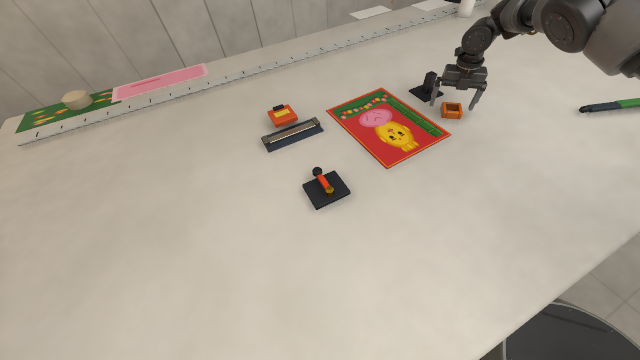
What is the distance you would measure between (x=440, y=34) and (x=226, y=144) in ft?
3.90

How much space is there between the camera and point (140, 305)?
48.8cm

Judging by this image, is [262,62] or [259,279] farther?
[262,62]

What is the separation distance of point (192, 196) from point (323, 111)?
1.698 feet

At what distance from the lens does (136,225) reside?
0.61m

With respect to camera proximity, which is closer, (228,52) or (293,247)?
(293,247)

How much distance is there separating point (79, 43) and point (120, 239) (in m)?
1.58

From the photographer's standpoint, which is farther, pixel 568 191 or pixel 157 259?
pixel 568 191

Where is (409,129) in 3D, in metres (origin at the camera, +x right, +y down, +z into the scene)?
(0.291, -0.164, 0.756)

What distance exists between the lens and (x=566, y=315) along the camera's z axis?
0.83 m

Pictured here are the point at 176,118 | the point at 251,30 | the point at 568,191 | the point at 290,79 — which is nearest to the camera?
the point at 568,191

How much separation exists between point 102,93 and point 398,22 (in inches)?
60.45

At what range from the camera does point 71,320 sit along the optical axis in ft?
1.57

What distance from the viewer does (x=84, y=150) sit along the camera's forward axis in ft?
2.67

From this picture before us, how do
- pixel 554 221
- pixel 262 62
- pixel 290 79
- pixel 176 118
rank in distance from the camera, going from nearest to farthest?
pixel 554 221 → pixel 176 118 → pixel 290 79 → pixel 262 62

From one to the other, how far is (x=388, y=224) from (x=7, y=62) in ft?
7.28

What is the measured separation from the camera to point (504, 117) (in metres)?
0.77

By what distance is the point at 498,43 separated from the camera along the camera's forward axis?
1.09 m

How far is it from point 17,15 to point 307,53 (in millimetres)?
1554

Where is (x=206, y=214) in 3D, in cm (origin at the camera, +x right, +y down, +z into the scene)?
(-30.0, 9.1, 61.6)

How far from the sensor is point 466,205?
0.58 metres

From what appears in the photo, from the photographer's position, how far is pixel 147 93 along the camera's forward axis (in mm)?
1025

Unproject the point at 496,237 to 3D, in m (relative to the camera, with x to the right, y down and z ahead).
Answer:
(0.398, 0.130, 0.525)
